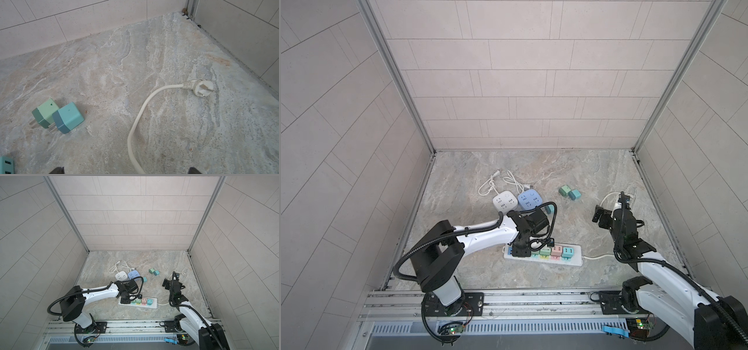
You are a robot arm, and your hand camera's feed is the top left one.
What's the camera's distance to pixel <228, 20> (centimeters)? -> ~40.7 cm
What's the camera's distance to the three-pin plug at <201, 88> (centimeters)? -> ~24.6 cm
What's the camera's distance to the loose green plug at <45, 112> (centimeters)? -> ~22.0 cm
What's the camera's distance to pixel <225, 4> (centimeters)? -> ~40.8 cm
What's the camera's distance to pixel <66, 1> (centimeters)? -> ~40.0 cm
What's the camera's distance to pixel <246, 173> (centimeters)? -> ~18.0 cm
